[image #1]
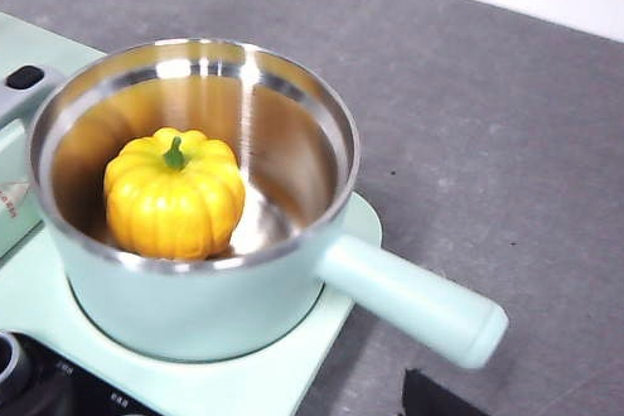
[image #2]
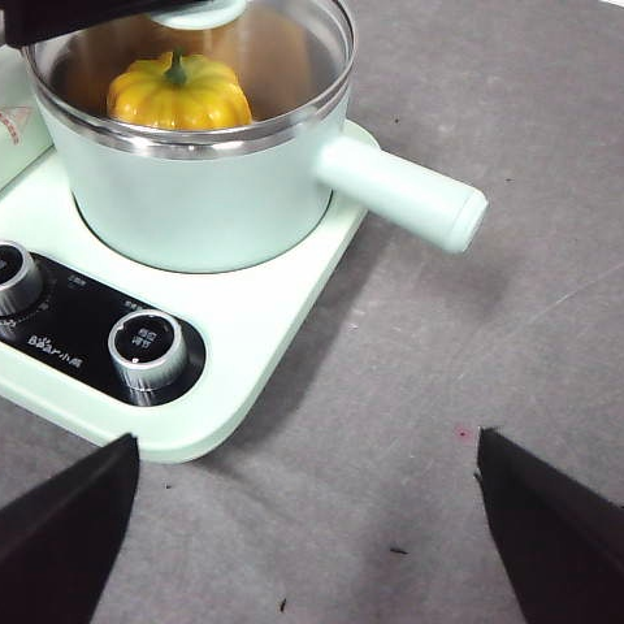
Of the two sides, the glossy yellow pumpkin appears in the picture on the left.
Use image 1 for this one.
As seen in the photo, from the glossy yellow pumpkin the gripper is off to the right.
